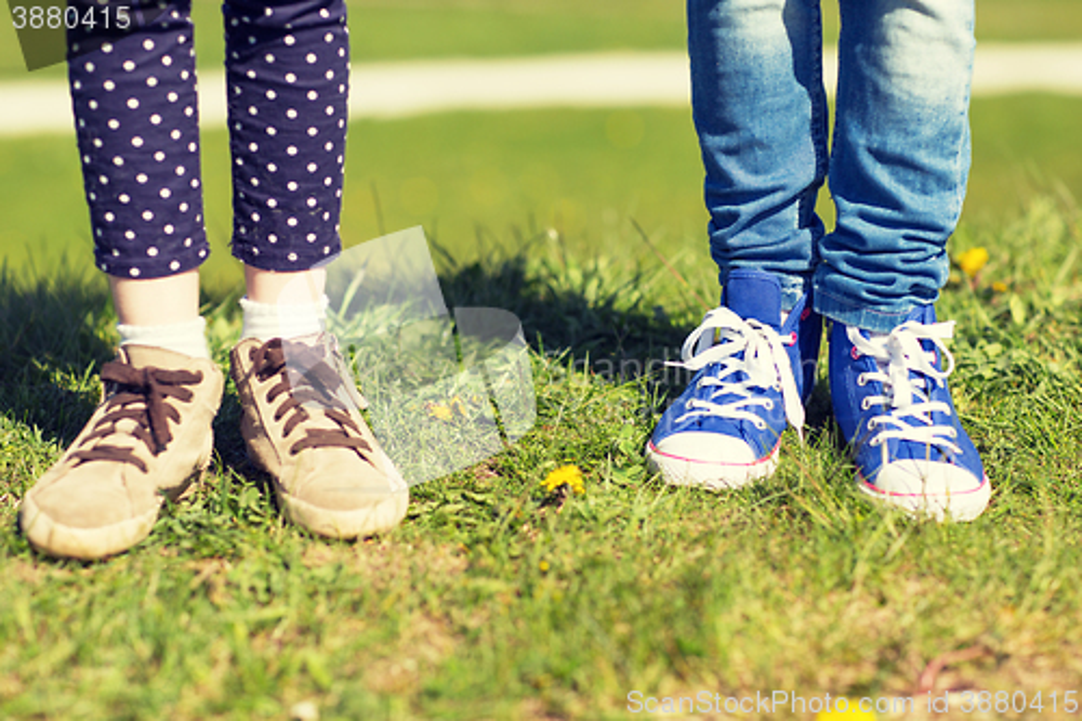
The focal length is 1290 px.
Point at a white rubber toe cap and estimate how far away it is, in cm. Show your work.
Location: (708, 460)
Edges: (648, 455), (775, 466)
Apparent size = √((775 − 648)² + (466 − 455)²) = 127 px
True size ≈ 8.8 cm
Depth = focal length × true size / apparent size = 1290 × 8.8 / 127 = 89.4 cm
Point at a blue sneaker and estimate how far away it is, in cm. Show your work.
Location: (739, 388)
Edges: (693, 483), (780, 284)
Apparent size = √((780 − 693)² + (483 − 284)²) = 217 px
True size ≈ 15.5 cm
Depth = focal length × true size / apparent size = 1290 × 15.5 / 217 = 92.1 cm
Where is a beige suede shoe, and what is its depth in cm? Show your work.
Location: (126, 455)
Edges: (53, 555), (202, 360)
Apparent size = √((202 − 53)² + (555 − 360)²) = 245 px
True size ≈ 15.9 cm
Depth = focal length × true size / apparent size = 1290 × 15.9 / 245 = 83.7 cm
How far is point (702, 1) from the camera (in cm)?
89.2
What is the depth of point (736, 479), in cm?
88.1
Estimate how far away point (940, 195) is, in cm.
86.4
